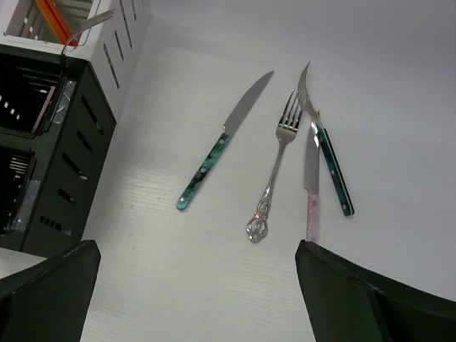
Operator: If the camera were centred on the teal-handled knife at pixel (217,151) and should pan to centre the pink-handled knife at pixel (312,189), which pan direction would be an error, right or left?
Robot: left
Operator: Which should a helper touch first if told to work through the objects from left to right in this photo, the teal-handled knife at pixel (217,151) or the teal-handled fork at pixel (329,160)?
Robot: the teal-handled knife
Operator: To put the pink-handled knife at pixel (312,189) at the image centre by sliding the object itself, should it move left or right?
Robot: left
